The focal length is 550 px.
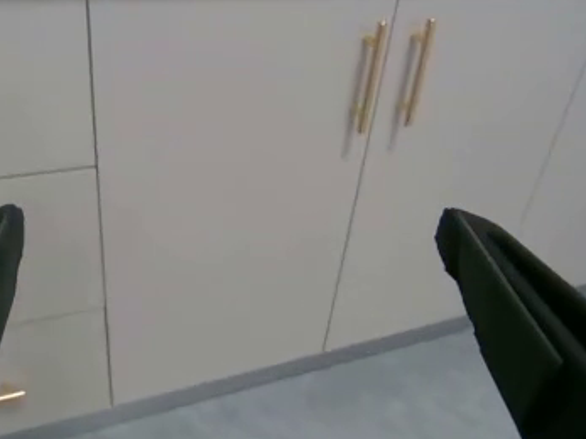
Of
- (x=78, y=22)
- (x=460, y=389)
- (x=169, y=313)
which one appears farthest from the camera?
(x=460, y=389)

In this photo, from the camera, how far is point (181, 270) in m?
0.816

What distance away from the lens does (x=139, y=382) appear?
2.941 feet

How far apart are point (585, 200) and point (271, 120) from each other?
81.0 centimetres

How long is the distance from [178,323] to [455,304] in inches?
25.29

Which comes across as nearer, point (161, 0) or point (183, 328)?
point (161, 0)

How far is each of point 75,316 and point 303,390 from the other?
51.8 cm

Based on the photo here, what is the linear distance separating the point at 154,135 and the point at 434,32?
0.418 m

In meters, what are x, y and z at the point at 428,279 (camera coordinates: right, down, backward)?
(0.259, 0.120, -1.151)

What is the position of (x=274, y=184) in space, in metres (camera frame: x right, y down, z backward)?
(-0.031, -0.050, -0.817)

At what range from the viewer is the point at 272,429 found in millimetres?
1013

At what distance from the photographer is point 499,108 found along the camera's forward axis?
0.967 m

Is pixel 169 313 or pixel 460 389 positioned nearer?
pixel 169 313

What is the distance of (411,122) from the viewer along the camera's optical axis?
87.5 cm

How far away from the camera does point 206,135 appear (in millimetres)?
712

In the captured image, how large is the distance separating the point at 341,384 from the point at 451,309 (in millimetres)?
299

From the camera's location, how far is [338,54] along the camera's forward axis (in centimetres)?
74.5

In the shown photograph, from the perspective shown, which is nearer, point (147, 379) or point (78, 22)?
point (78, 22)

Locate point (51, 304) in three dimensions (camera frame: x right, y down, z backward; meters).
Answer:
(-0.336, 0.119, -0.721)

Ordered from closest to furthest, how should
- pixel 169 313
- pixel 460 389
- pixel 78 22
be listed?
1. pixel 78 22
2. pixel 169 313
3. pixel 460 389

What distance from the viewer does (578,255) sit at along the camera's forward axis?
138.5cm

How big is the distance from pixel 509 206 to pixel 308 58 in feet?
1.968

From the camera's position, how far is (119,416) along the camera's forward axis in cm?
94.8
